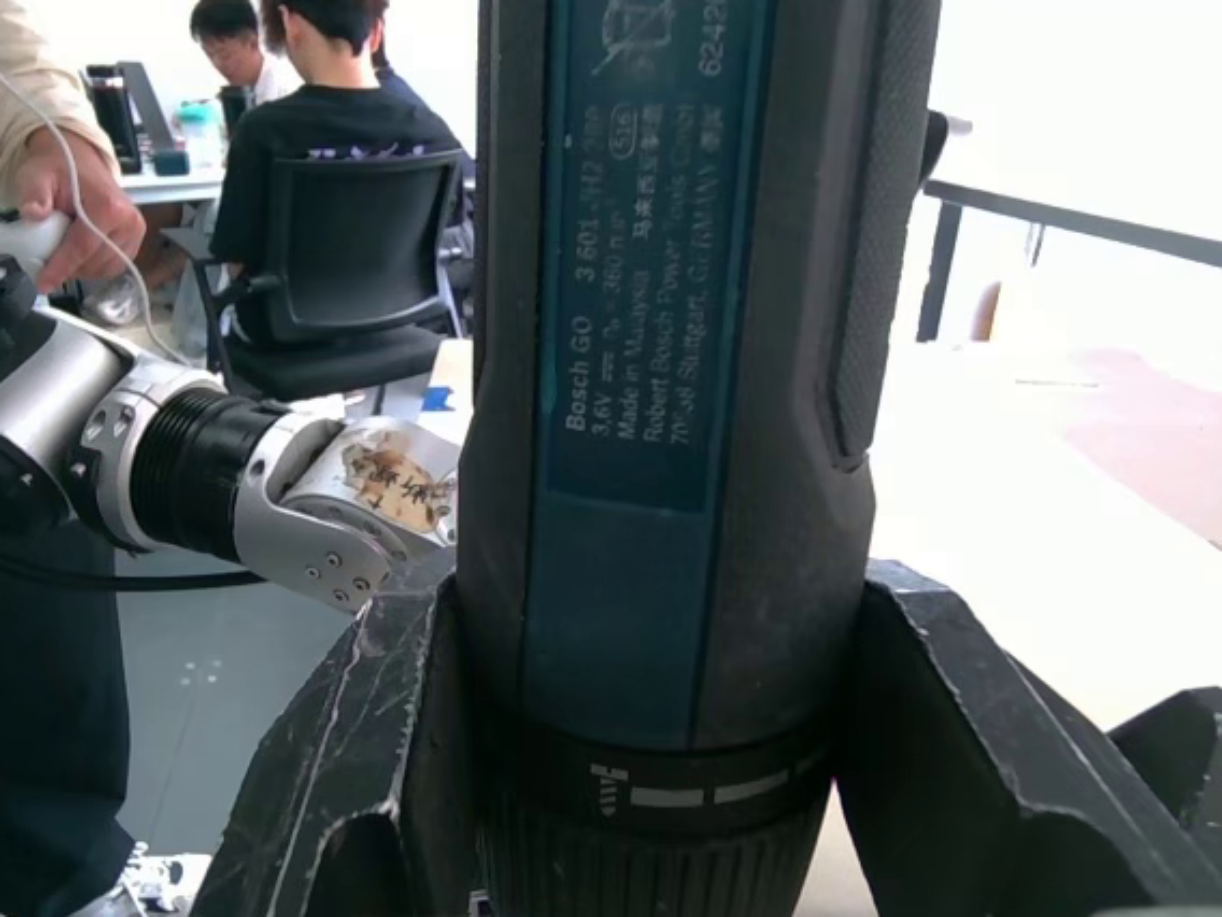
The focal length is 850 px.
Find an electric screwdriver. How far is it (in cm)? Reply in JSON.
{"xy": [706, 128], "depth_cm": 5.8}
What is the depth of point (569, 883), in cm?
8.0
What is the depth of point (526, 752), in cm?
7.7
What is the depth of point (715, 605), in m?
0.07
